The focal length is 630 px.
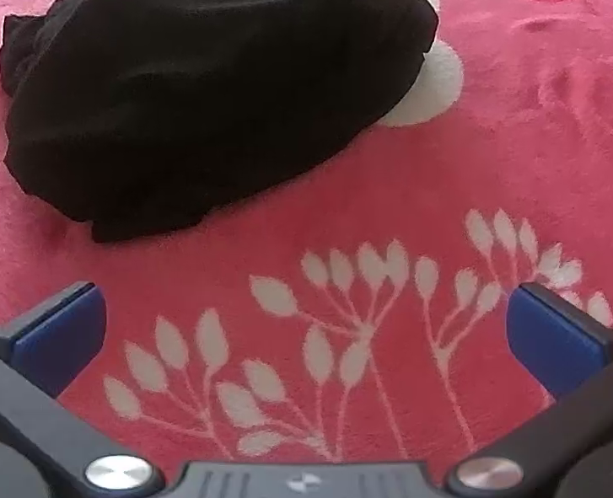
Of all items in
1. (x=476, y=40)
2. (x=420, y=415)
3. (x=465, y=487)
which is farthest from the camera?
(x=476, y=40)

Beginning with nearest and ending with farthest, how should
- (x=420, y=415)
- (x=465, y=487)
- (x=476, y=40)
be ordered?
(x=465, y=487)
(x=420, y=415)
(x=476, y=40)

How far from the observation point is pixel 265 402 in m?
0.236

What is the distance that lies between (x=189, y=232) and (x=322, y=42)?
0.353 ft

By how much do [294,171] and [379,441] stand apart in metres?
0.135

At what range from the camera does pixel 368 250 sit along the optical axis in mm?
282

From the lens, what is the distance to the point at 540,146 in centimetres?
33.4

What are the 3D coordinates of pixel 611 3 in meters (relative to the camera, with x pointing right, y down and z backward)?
(0.259, -0.198, -0.452)

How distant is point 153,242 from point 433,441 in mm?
150

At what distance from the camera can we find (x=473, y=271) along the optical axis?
0.903 ft

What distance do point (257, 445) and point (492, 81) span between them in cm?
26.3

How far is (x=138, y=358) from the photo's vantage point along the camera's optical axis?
0.246 m

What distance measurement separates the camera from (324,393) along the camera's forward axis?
0.240m

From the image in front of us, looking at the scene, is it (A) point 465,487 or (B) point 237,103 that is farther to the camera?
(B) point 237,103

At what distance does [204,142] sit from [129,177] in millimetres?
37

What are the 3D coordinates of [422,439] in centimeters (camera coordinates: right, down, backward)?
(4.3, 7.3, -22.6)

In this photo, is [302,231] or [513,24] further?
[513,24]

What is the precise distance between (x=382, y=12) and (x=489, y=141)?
92 mm

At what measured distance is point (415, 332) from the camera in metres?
0.257

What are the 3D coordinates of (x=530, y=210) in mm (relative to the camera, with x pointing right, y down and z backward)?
(113, -18, -302)

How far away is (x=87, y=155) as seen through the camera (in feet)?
0.844

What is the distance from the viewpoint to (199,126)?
10.37 inches

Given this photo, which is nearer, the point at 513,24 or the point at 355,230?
the point at 355,230
